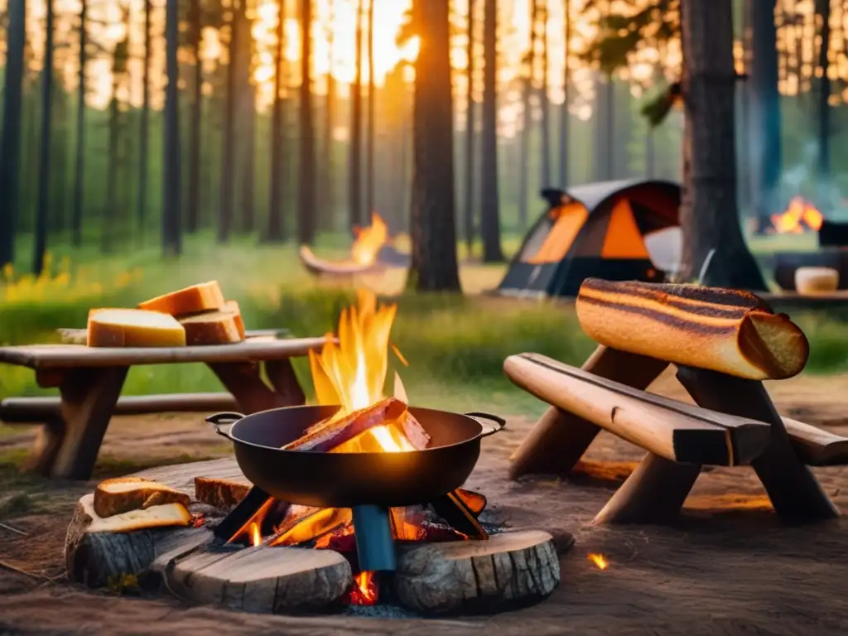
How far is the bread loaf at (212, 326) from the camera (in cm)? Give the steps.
Edges: (185, 338), (242, 320)
Physical size ≈ 33.3 cm
Size in the image = √((242 − 185)² + (338 − 320)²) = 60 px
Focal length ≈ 900 px
Depth = focal length × physical size / size in the image = 900 × 33.3 / 60 = 499.5 cm
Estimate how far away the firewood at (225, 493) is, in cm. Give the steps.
Edges: (194, 484), (251, 487)
Physical size ≈ 23.5 cm
Size in the image = √((251 − 194)² + (487 − 484)²) = 57 px
Depth = focal length × physical size / size in the image = 900 × 23.5 / 57 = 371.1 cm
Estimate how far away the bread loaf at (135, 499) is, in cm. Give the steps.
Edges: (93, 505), (189, 495)
Physical size ≈ 36.6 cm
Size in the image = √((189 − 93)² + (505 − 495)²) = 97 px
Depth = focal length × physical size / size in the image = 900 × 36.6 / 97 = 339.6 cm
